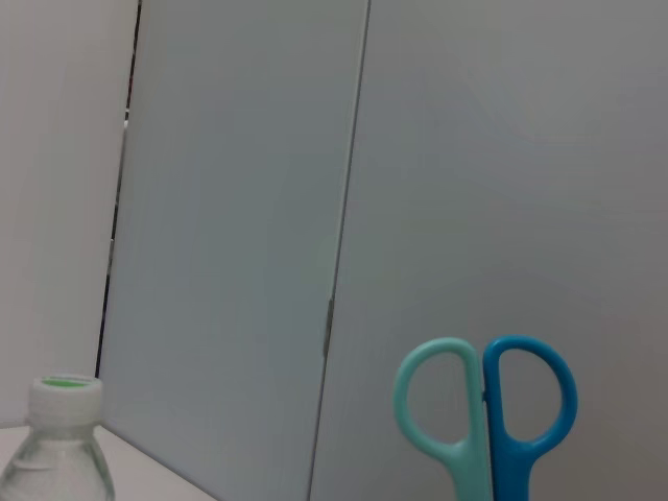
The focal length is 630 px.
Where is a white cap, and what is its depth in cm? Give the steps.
Pixel: (61, 401)
Edges: (65, 375), (65, 426)
Apparent size = 426 − 375 = 51 px
Real size ≈ 2.4 cm
Depth = focal length × real size ÷ apparent size = 630 × 2.4 ÷ 51 = 29.6 cm
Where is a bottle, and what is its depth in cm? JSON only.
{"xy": [58, 464], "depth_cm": 28.3}
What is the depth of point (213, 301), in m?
0.646
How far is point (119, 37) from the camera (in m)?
0.788
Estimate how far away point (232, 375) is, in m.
0.613
